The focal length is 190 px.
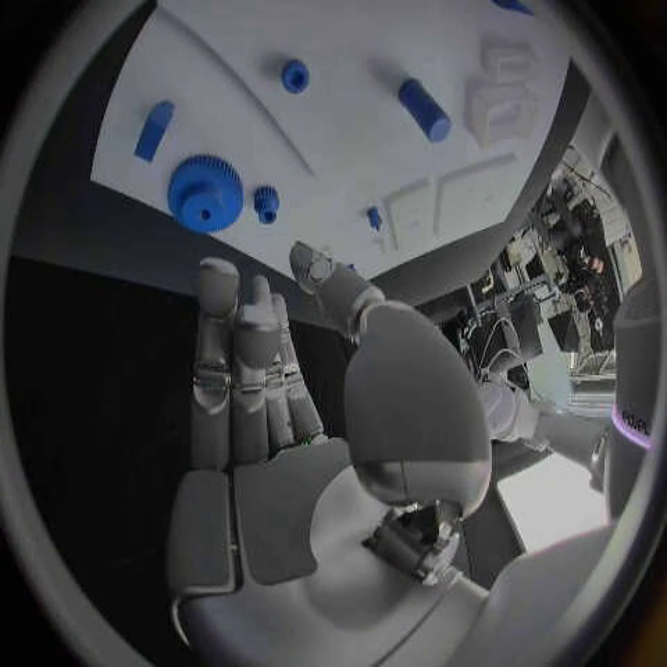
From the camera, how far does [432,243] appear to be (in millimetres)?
277

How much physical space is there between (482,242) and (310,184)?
0.397 metres

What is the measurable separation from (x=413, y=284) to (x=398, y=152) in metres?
0.384

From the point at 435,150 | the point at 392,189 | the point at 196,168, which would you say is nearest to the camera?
the point at 196,168

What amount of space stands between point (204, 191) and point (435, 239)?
316 mm

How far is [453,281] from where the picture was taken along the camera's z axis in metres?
0.527

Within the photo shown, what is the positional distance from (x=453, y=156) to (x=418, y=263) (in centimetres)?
23.6

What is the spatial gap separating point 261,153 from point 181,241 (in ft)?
0.381

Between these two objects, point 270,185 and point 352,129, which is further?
point 270,185

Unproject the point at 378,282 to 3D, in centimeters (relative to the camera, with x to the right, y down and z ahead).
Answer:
(11.2, -8.9, 39.8)

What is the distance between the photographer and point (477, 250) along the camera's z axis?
0.345 meters

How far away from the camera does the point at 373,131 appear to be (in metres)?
0.104

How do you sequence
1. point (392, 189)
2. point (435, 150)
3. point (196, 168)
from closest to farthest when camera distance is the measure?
point (196, 168) → point (435, 150) → point (392, 189)

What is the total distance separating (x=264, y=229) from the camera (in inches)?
7.01

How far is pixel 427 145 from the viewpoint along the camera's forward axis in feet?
0.382

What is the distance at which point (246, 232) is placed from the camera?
6.76 inches

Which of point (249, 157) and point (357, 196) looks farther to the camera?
point (357, 196)

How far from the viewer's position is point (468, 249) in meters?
0.334

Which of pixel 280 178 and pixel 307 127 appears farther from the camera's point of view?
pixel 280 178

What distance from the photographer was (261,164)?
115mm

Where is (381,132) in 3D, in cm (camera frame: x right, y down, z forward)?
(4.0, -12.0, 10.6)

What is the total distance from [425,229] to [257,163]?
0.227m

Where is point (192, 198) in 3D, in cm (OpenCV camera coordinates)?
(-9.3, -7.4, 9.6)
